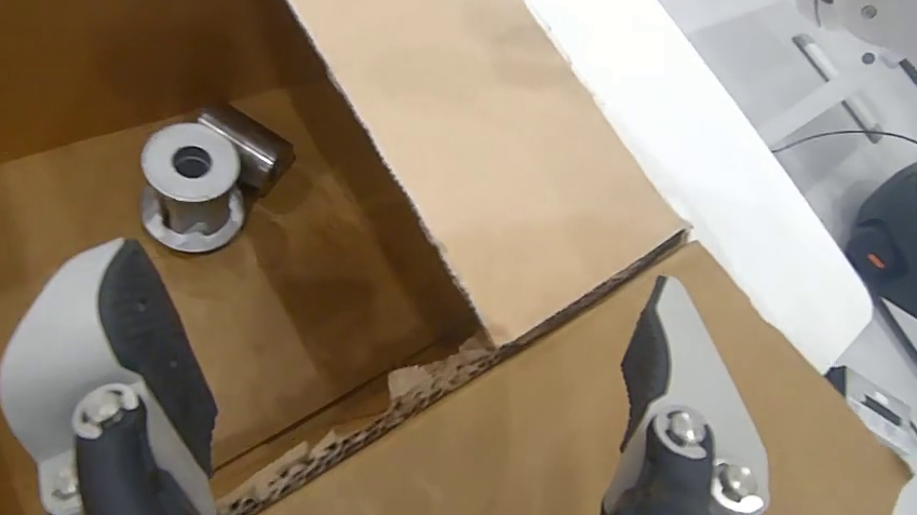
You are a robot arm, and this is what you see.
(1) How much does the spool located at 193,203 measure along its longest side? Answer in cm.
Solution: 7.4 centimetres.
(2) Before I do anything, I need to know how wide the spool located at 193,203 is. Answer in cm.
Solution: 4.4 centimetres.
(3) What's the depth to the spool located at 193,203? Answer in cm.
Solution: 26.2 centimetres.
